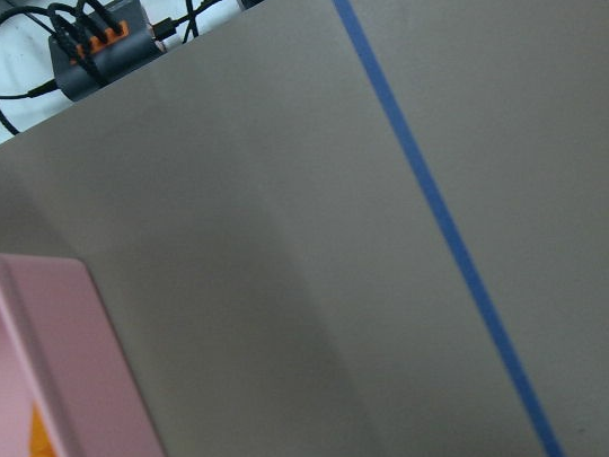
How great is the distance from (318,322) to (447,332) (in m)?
0.084

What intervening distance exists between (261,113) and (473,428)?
0.249m

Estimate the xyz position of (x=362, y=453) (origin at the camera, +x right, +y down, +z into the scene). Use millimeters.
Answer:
(38, 147, 344)

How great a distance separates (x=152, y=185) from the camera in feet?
1.205

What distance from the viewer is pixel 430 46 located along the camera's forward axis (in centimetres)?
34.0

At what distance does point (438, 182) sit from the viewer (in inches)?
13.32

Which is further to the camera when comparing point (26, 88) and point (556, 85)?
point (26, 88)

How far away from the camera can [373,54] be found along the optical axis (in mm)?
345

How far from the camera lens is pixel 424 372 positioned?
0.338m

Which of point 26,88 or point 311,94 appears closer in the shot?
point 311,94

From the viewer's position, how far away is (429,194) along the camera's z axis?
339 mm

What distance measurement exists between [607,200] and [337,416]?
222mm

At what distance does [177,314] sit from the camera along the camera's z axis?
363mm

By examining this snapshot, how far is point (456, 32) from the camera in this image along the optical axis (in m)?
0.338

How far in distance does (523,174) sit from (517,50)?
0.266 feet

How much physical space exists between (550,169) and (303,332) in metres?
0.192

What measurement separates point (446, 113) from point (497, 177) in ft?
0.177

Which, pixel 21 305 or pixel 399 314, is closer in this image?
pixel 21 305

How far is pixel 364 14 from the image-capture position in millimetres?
347

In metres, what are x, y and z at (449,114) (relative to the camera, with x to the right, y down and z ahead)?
(0.095, -0.075, 0.338)

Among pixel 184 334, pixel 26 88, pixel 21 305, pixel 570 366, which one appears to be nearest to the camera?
pixel 21 305

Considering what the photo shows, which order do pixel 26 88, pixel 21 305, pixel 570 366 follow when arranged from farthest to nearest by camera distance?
pixel 26 88, pixel 570 366, pixel 21 305

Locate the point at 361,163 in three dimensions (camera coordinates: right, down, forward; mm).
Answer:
(38, -44, 346)
